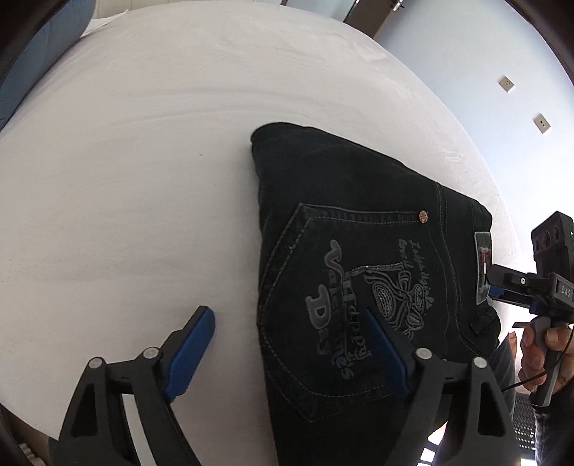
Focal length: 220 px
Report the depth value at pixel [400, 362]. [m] About 0.069 m.
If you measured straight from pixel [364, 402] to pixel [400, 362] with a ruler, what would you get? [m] About 0.060 m.
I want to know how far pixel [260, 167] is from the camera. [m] About 0.149 m.
